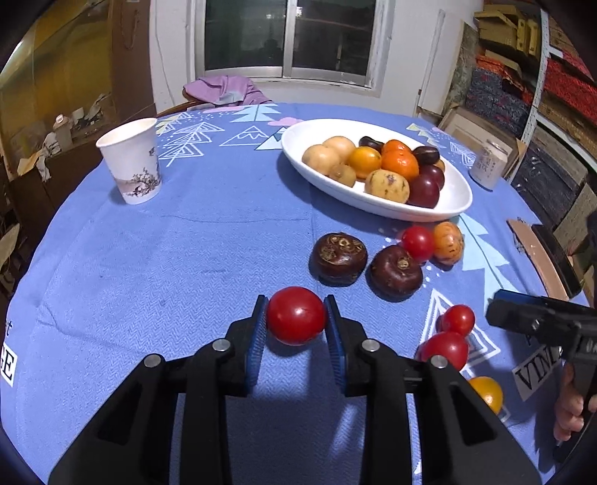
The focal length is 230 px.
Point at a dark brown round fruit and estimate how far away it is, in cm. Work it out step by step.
Position in the image: (338, 256)
Endpoints: (313, 248), (364, 268)
Apparent size = sqrt((364 - 313)**2 + (268 - 248)**2) = 55 px
Real size ~ 3.9 cm
Distance = focal length * real size / apparent size = 230 * 3.9 / 55 = 16.3 cm
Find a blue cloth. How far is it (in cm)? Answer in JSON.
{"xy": [121, 283], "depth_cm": 14.3}
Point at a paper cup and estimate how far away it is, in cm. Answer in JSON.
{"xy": [129, 149], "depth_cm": 16.6}
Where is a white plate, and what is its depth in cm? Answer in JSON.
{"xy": [299, 137], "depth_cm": 28.7}
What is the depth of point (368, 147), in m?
0.234
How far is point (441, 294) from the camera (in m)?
0.162
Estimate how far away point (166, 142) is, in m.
0.334
